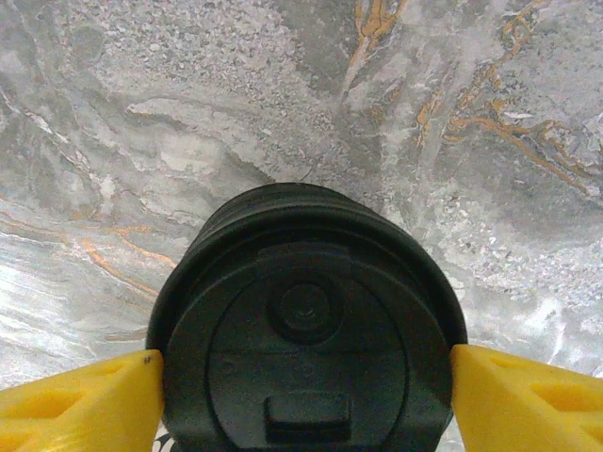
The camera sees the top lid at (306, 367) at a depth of 8.3 cm.
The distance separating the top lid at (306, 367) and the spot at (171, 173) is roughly 9.7 cm.
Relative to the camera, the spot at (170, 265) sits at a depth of 15.9 cm.
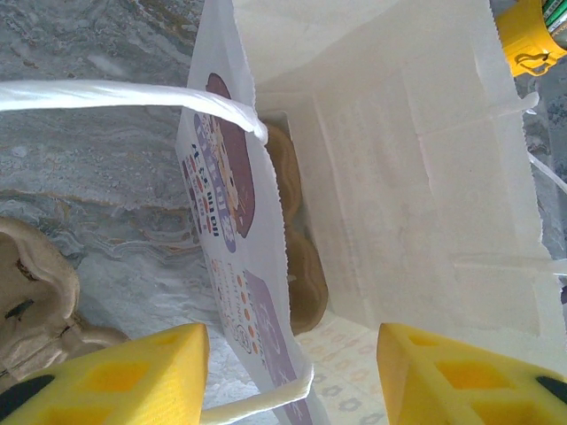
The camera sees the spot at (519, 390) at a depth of 5.9 cm.
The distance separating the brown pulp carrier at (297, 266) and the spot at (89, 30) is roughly 31.5 cm.
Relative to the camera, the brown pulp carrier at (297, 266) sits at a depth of 37.0 cm.
